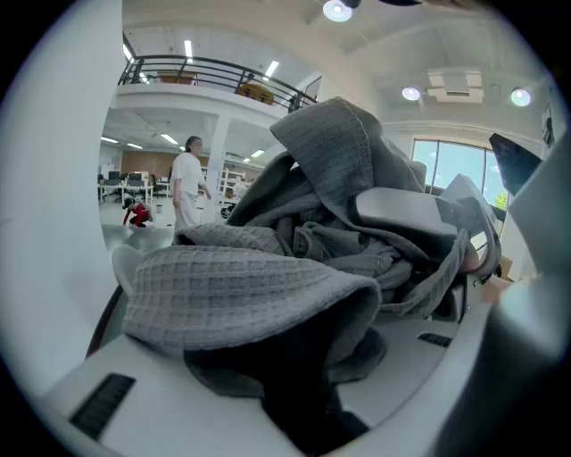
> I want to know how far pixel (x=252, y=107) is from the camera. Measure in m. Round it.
2.09 metres, roughly.
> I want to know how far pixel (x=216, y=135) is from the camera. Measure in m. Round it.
2.12 metres, roughly.
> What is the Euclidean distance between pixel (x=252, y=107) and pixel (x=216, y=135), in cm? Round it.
Roughly 91 centimetres.
